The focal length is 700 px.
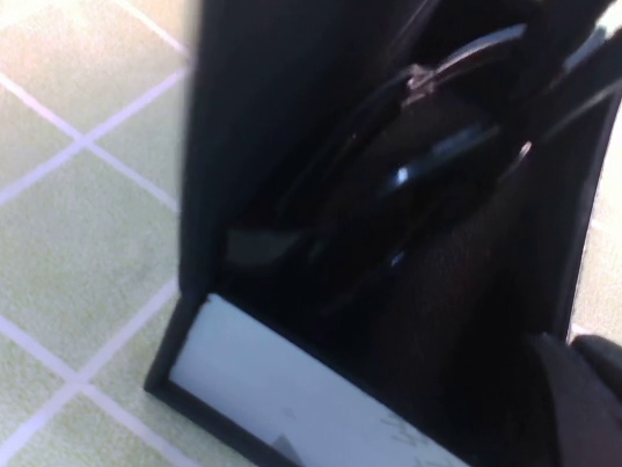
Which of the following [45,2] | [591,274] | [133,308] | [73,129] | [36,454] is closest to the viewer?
[36,454]

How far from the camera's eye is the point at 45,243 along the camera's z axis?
15.3cm

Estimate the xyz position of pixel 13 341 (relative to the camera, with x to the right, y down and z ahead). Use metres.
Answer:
(-0.059, 0.021, 0.138)

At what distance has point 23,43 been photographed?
18.6cm

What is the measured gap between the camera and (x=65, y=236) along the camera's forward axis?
156 mm

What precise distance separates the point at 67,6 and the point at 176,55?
3.3cm

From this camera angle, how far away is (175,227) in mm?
169

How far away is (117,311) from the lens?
150 millimetres

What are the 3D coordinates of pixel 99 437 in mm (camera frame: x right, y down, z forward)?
(-40, 39, 133)

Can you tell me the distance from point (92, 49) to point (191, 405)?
0.356 feet

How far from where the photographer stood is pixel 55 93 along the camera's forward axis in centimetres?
18.0

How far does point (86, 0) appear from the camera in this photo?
0.674 ft

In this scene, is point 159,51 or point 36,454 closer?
point 36,454

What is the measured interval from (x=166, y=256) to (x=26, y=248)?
30 mm

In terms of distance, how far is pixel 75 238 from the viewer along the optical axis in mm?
157

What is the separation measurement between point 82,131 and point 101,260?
0.128 ft

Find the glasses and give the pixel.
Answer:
[424, 173]

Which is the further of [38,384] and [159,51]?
[159,51]
